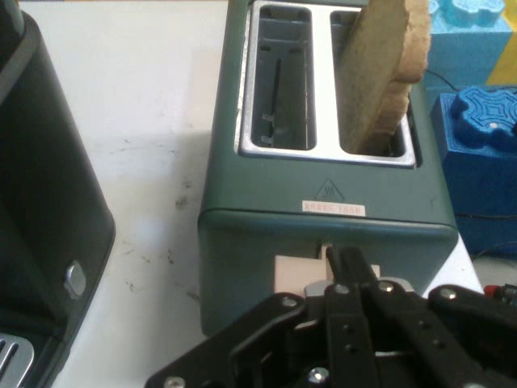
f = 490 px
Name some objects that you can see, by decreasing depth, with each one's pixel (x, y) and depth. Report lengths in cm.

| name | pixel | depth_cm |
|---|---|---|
| blue plastic block | [464, 55] | 111.6 |
| blue plastic block | [476, 140] | 84.3 |
| black coffee machine | [57, 228] | 30.5 |
| bread slice | [385, 51] | 27.3 |
| green toaster | [282, 179] | 24.4 |

